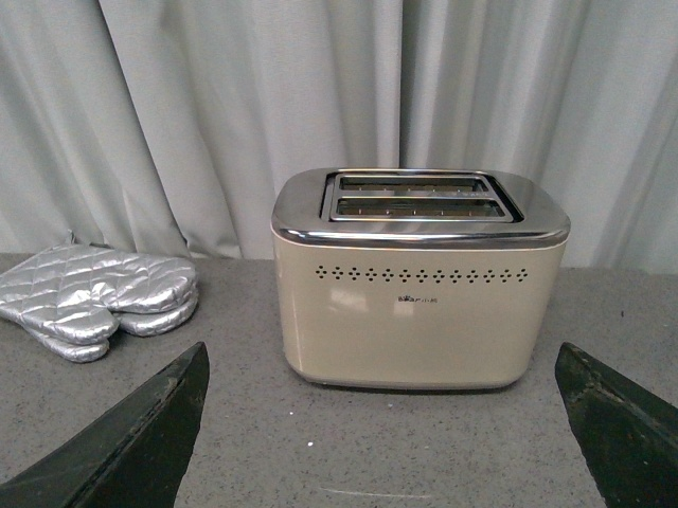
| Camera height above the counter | 331mm |
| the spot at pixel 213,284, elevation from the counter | 0mm |
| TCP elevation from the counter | 260mm |
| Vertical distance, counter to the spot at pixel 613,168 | 148mm |
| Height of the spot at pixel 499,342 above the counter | 70mm |
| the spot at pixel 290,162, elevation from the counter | 154mm |
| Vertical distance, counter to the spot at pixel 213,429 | 0mm |
